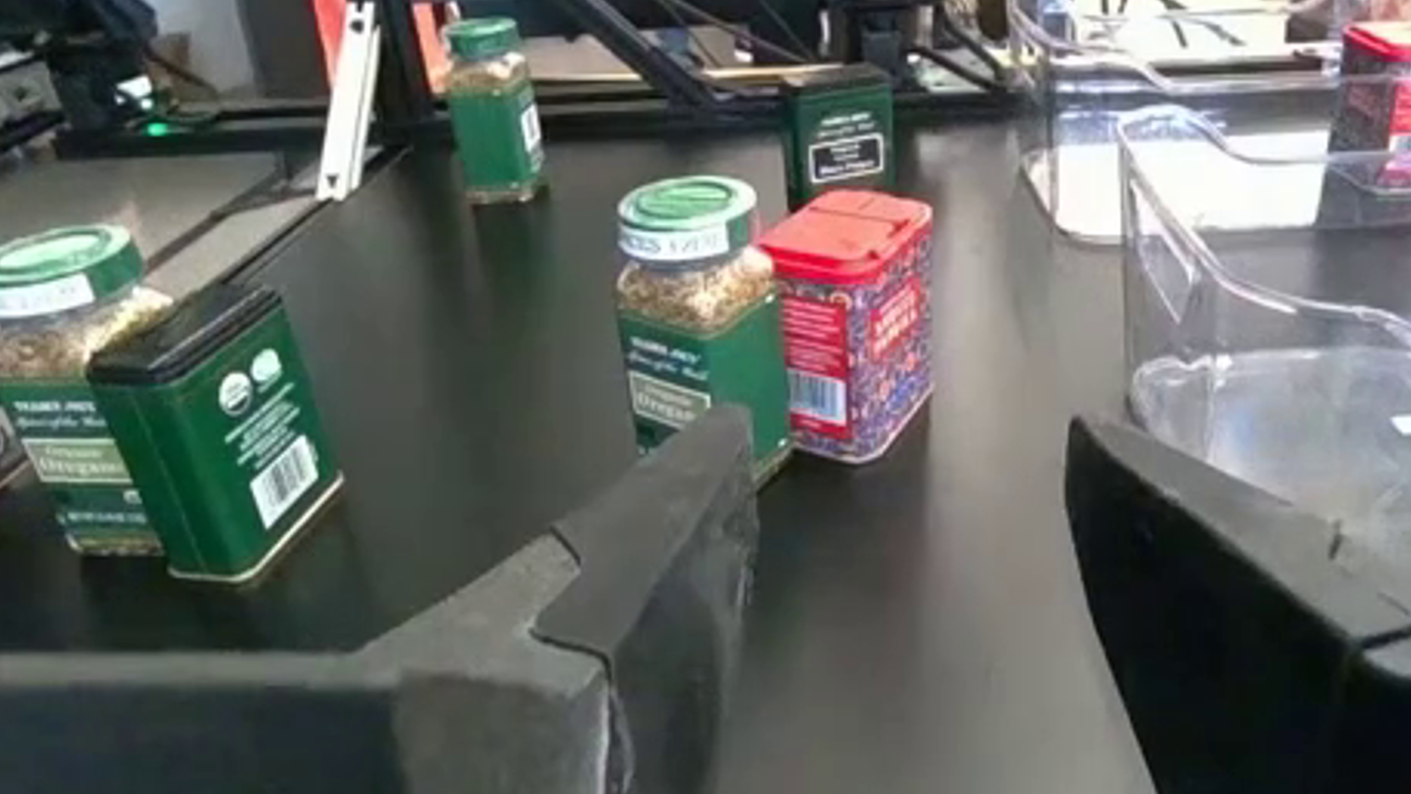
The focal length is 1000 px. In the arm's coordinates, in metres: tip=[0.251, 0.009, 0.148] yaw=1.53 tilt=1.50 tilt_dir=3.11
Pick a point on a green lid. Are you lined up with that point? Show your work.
Green lid: at (57, 270)
Spot straight below the gripper: below the picture
Gap right in the picture ≈ -0.255 m
Gap up in the picture ≈ 0.192 m
Picture right, in the arm's axes = (cos(yaw), sin(yaw)) = (cos(1.53), sin(1.53)) = (0.041, 0.999)
Picture up, in the arm's axes = (-sin(yaw), cos(yaw)) = (-0.999, 0.041)
Move = gap right * picture right + gap up * picture up = -0.255 * (0.041, 0.999) + 0.192 * (-0.999, 0.041) = (-0.202, -0.247) m
New position = tip + move = (0.251, 0.009) + (-0.202, -0.247) = (0.049, -0.238) m
Length of the move = sqrt((-0.202)^2 + (-0.247)^2) = 0.319 m
Lined up (within 0.02 m)? 0.319 >= 0.02, so no
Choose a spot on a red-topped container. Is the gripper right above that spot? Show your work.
Red-topped container: at (847, 245)
Spot straight below the gripper: below the picture
Gap right in the picture ≈ -0.006 m
Gap up in the picture ≈ 0.237 m
Picture right, in the arm's axes = (cos(yaw), sin(yaw)) = (cos(1.53), sin(1.53)) = (0.041, 0.999)
Picture up, in the arm's axes = (-sin(yaw), cos(yaw)) = (-0.999, 0.041)
Move = gap right * picture right + gap up * picture up = -0.006 * (0.041, 0.999) + 0.237 * (-0.999, 0.041) = (-0.237, 0.004) m
New position = tip + move = (0.251, 0.009) + (-0.237, 0.004) = (0.014, 0.013) m
Length of the move = sqrt((-0.237)^2 + 0.004^2) = 0.237 m
Lined up (within 0.02 m)? 0.237 >= 0.02, so no
